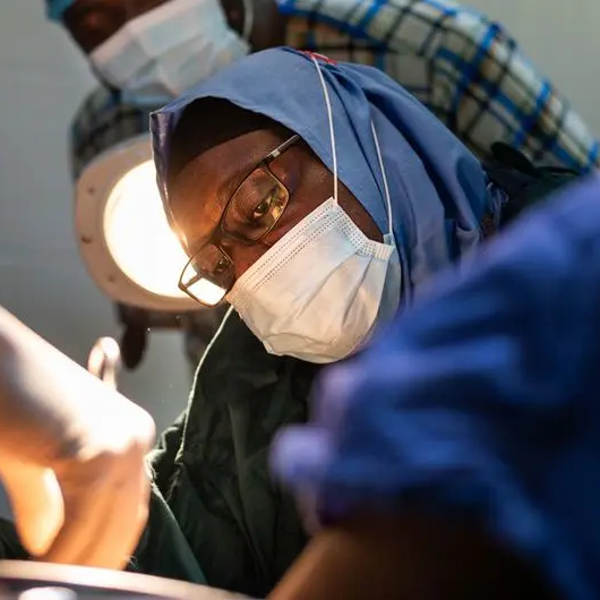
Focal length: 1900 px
The white lamp housing sits 139cm from the camera.
The distance between the lens and the mask ear loop located at 333,133 is 128cm.
Comparing pixel 403,413 with the eyeglasses, the nearer to the camera is pixel 403,413.
Relative to the camera, the white face mask located at 320,279 sits at a depth of 125cm.
Of pixel 562,283 and pixel 262,104, the one farther from the camera is pixel 262,104.
Pixel 323,20 appears at a camera distance of 142cm.
